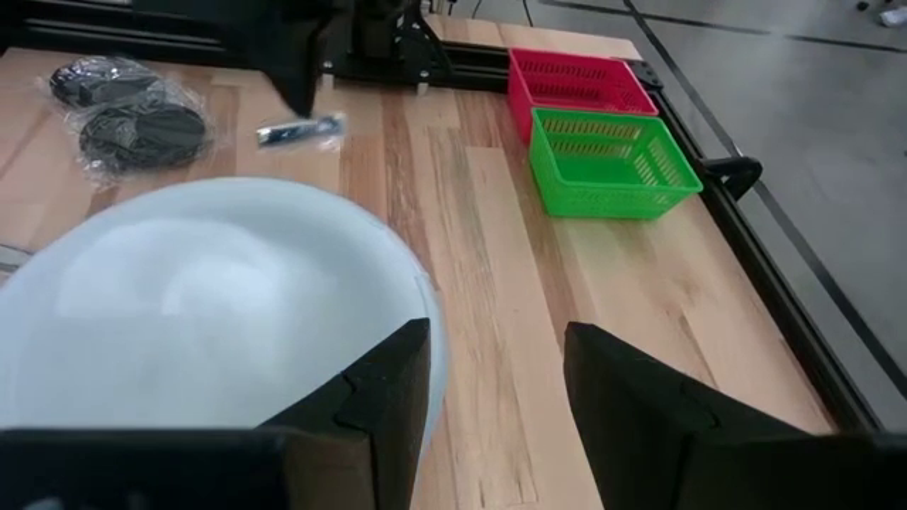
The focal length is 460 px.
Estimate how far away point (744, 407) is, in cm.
6.5
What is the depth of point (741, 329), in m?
0.419
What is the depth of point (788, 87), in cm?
282.6
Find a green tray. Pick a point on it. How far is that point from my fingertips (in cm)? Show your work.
Where the fingertips would meet: pixel (499, 335), depth ≈ 10.9 cm
Green tray: pixel (612, 170), depth ≈ 52.8 cm
Ahead = object depth - fingertip depth = 52.8 - 10.9 = 41.9 cm
Right of the fingertips ≈ 17.1 cm
Down from the fingertips ≈ -11.8 cm
Straight-line distance = √(ahead² + right² + down²) = √(41.9² + 17.1² + (-11.8)²) = 46.8 cm
